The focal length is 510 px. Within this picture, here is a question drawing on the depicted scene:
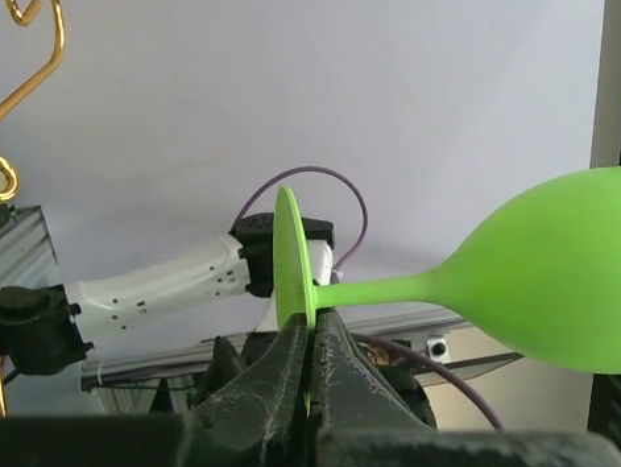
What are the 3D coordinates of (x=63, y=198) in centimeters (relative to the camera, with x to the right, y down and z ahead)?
(-38.6, -5.5, 82.5)

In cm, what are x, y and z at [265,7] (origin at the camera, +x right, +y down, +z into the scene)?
(-6.3, -32.2, 73.4)

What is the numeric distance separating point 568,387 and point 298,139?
2192 millimetres

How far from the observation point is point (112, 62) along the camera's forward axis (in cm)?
75.3

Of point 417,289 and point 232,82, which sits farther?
point 232,82

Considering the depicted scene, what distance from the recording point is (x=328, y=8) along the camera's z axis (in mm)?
734

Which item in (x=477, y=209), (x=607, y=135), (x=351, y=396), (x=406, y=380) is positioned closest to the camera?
(x=351, y=396)

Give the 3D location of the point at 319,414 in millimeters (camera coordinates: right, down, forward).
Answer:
(1, 27, 78)

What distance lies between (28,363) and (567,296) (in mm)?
542

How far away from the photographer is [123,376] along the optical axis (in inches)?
35.45

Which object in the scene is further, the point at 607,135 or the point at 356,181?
the point at 607,135

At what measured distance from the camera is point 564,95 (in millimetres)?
779

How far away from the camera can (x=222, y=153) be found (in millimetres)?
810

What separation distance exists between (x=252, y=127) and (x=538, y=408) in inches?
88.30

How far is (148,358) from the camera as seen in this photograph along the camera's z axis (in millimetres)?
901

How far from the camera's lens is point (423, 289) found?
0.18 m

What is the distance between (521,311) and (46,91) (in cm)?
78.0

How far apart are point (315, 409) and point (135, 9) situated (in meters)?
0.77

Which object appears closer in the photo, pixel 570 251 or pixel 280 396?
pixel 280 396

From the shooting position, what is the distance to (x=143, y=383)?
3.055ft

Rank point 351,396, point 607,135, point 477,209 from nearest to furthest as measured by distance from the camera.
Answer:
point 351,396
point 477,209
point 607,135

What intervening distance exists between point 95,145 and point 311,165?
329mm

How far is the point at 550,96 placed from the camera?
2.555 ft
